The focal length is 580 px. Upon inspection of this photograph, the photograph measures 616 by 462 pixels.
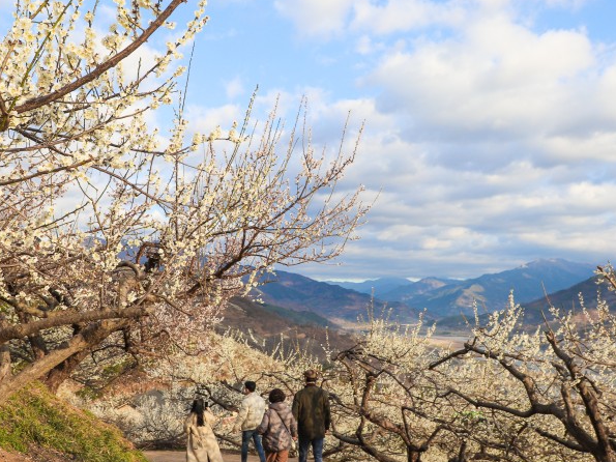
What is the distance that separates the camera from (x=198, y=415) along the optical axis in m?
12.7

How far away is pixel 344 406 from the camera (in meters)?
14.8

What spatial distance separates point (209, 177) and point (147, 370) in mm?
8593

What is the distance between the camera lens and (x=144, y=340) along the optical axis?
11902 mm

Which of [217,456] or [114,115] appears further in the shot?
[217,456]

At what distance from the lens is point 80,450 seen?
878cm

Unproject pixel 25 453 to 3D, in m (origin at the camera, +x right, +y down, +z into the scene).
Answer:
(-3.75, 2.95, 7.69)

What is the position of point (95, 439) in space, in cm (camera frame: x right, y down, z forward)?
(-343, 337, 937)

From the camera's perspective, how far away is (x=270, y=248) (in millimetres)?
10714

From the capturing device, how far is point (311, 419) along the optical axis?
1135cm

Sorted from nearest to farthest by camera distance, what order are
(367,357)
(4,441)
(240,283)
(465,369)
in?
1. (4,441)
2. (240,283)
3. (367,357)
4. (465,369)

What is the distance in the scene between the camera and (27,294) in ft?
30.6

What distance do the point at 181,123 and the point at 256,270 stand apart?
4626 millimetres

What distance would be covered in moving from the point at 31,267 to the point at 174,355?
34.2ft

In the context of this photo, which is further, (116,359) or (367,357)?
(116,359)

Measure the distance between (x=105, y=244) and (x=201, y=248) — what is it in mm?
1741

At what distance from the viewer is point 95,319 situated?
639 centimetres

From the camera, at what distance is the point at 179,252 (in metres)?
10.1

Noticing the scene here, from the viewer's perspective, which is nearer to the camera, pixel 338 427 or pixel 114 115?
pixel 114 115

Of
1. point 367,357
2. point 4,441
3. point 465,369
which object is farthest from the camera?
point 465,369

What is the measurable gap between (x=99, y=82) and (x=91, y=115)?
0.29 meters

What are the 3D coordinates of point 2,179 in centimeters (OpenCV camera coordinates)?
(-269, -45, 509)

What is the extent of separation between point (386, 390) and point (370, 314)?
3286 millimetres
